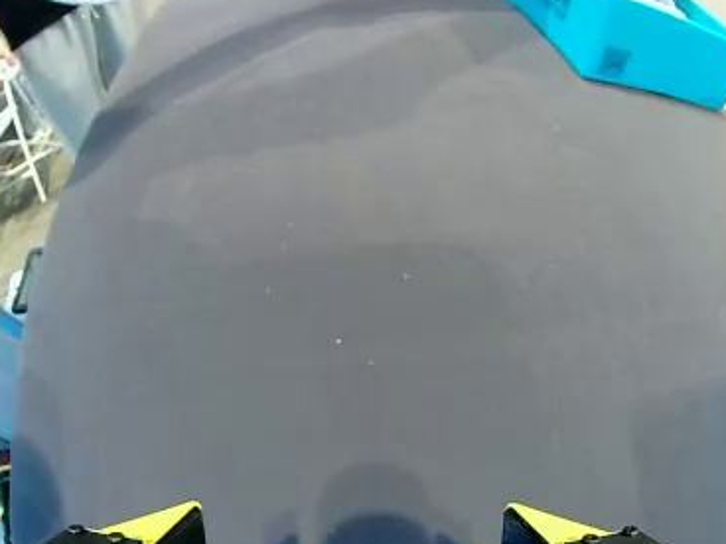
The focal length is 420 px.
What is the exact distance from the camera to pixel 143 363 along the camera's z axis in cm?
27.5

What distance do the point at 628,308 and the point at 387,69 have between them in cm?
35.8

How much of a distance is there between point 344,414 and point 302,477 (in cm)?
4.8

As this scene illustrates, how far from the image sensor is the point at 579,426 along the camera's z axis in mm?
239

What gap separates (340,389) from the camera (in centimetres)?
26.0

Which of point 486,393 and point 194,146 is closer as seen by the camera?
point 486,393

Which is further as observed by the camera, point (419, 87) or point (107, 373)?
point (419, 87)

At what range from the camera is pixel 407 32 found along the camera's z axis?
19.92 inches

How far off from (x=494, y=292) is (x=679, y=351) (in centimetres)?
17.0

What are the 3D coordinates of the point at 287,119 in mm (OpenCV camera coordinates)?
(-76, -161, 406)

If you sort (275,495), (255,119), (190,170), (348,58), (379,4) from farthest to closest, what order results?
1. (379,4)
2. (348,58)
3. (255,119)
4. (190,170)
5. (275,495)

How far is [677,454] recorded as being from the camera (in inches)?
8.72

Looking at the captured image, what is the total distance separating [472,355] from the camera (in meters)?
0.27

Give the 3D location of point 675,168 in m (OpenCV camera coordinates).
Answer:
(0.358, -0.143, 0.375)

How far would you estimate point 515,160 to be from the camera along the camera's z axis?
0.36 m

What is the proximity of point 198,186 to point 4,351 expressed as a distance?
50.3 cm

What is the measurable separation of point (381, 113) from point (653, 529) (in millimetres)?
433

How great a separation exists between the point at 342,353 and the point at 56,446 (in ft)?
0.80

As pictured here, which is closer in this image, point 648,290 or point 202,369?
point 202,369

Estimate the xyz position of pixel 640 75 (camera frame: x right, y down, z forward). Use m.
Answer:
(0.373, -0.296, 0.435)

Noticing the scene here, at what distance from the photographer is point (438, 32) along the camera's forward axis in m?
0.51

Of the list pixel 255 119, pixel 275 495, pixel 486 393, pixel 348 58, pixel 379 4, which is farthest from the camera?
pixel 379 4

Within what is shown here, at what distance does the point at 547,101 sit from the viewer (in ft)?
1.38
